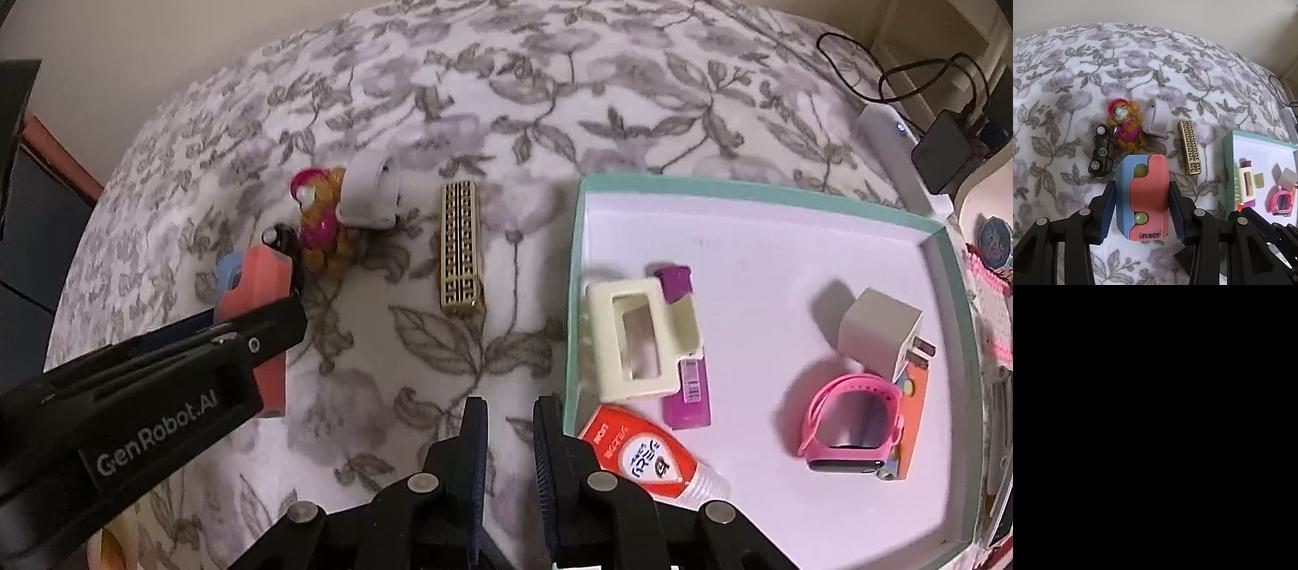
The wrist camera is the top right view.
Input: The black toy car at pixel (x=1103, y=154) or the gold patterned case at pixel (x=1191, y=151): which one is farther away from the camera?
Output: It's the gold patterned case.
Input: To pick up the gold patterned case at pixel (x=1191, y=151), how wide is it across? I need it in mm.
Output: My estimate is 24 millimeters.
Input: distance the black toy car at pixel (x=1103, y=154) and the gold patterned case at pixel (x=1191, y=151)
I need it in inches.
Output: I get 4.6 inches.
